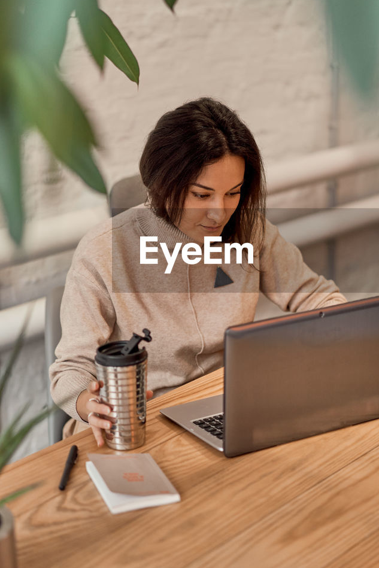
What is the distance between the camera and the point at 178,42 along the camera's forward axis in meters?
2.35

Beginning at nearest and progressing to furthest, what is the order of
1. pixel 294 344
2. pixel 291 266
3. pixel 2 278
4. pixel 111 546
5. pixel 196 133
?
1. pixel 111 546
2. pixel 294 344
3. pixel 196 133
4. pixel 291 266
5. pixel 2 278

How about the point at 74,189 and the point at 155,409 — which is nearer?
the point at 74,189

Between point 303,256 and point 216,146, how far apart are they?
150cm

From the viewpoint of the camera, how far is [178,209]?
1566 millimetres

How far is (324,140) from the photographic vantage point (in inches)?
111

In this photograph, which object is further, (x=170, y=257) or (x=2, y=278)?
(x=2, y=278)

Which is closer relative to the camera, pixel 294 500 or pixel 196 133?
pixel 294 500

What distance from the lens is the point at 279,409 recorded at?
3.78 feet

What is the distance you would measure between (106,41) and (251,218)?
58.5 inches

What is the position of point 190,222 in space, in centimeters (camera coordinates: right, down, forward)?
(0, -12, 159)

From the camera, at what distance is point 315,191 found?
290cm

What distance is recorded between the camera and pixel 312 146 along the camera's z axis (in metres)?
2.80

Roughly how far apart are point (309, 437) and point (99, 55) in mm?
1036

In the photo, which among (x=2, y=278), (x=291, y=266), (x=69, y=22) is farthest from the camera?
(x=2, y=278)

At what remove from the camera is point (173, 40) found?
2341 mm

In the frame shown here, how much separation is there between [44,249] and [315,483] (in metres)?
0.78

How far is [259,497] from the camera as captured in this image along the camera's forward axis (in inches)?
41.1

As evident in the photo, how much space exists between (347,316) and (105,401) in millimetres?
370

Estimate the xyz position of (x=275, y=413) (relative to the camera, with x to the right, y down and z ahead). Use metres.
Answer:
(0.12, 0.18, 1.15)

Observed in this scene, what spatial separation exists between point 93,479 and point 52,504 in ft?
0.21

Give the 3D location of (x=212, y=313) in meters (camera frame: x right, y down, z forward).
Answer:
(0.05, 0.06, 1.65)

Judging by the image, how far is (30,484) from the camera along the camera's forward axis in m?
1.08
